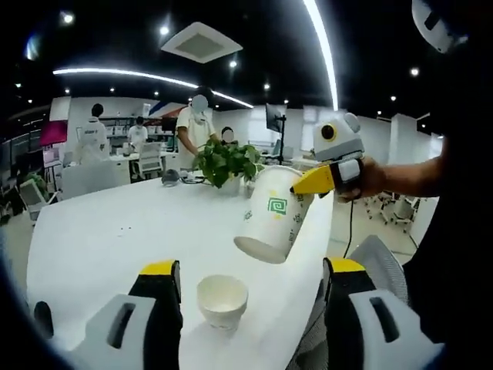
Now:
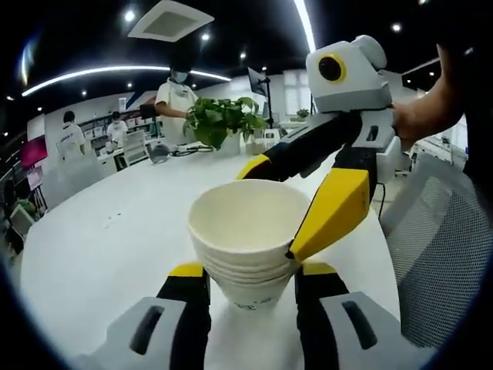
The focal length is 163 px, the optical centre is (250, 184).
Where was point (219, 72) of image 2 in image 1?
[242, 98]
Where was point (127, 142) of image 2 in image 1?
[144, 150]
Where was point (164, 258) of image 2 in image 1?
hidden
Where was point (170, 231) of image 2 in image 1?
[166, 251]
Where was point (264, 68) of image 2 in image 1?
[286, 101]
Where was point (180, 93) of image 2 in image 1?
[198, 121]
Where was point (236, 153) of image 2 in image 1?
[235, 193]
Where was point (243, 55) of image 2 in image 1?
[267, 87]
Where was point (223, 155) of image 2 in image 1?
[223, 193]
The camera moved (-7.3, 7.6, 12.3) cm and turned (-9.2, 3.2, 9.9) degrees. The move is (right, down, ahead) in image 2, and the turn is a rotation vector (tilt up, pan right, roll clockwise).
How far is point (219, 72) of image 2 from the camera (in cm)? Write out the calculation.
In image 1: (242, 98)
Lens distortion: too large to triangulate
Depth ≈ 474.0 cm
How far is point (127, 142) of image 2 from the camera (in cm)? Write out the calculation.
In image 1: (144, 150)
Lens distortion: too large to triangulate
Depth ≈ 214.6 cm
